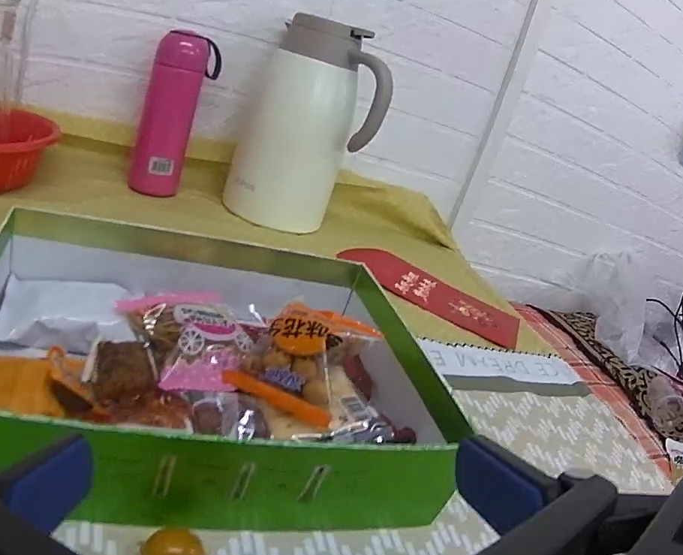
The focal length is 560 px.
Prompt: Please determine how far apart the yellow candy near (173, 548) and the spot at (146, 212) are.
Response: I'd say 450 millimetres.

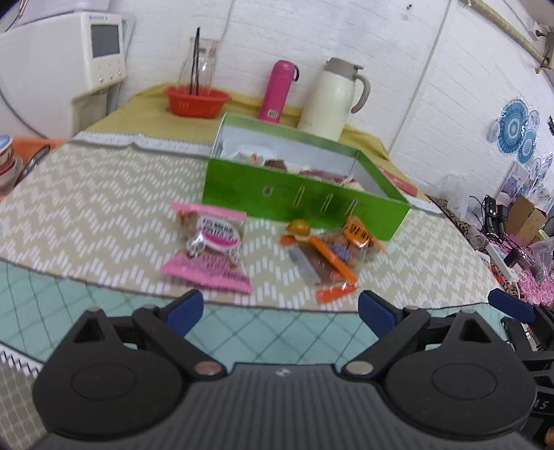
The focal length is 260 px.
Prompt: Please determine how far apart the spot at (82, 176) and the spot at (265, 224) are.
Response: I'd say 270 millimetres.

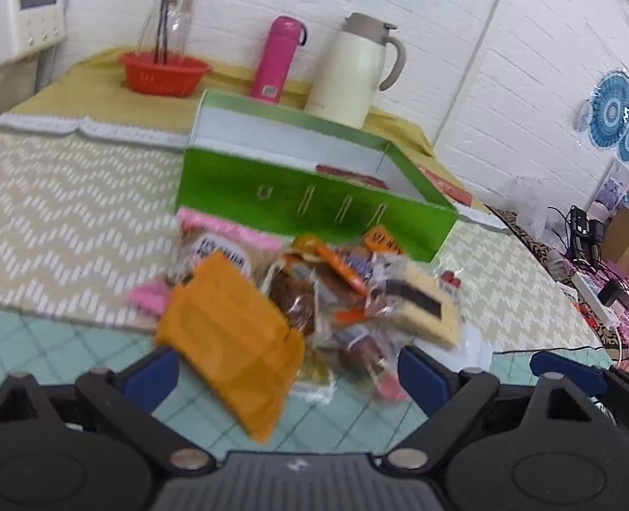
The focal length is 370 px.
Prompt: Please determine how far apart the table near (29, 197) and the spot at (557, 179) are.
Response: I'd say 1417 millimetres.

